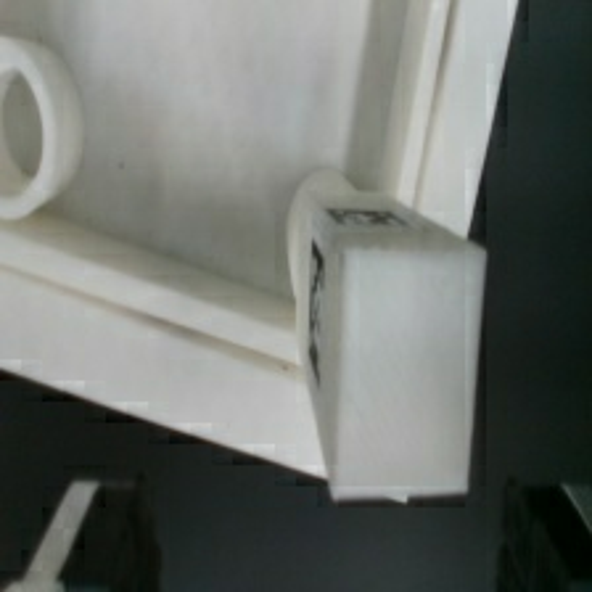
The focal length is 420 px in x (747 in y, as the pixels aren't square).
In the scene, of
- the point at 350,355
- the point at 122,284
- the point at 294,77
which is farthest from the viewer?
the point at 294,77

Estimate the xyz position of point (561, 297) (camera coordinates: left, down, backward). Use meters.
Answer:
(-0.127, 0.002, -0.204)

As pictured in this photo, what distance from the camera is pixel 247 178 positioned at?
6.94 inches

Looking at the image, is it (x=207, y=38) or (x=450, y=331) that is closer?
(x=450, y=331)

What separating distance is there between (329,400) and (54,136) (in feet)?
0.385

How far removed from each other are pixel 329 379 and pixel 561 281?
162 mm

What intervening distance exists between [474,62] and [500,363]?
3.62 inches

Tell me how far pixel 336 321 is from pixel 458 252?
0.026 metres

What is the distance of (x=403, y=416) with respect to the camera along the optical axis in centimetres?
8.8

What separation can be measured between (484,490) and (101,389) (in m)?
0.183

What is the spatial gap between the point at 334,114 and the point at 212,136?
0.167 feet

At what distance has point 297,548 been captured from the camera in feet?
0.684

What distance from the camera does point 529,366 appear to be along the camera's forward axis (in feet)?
0.682

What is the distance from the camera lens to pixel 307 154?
0.583ft

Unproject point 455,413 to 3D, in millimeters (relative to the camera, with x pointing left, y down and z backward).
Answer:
(-33, 15, -90)

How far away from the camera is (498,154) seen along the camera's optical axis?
189 mm

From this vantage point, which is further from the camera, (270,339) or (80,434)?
(80,434)

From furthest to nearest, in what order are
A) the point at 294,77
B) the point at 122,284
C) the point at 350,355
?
1. the point at 294,77
2. the point at 122,284
3. the point at 350,355

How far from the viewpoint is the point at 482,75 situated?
15.4cm

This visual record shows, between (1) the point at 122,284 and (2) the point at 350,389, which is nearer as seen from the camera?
(2) the point at 350,389

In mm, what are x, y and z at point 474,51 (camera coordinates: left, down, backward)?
(-63, -49, -153)

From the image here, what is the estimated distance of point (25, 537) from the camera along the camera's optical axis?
0.628 feet

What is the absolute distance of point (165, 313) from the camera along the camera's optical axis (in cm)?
15.5
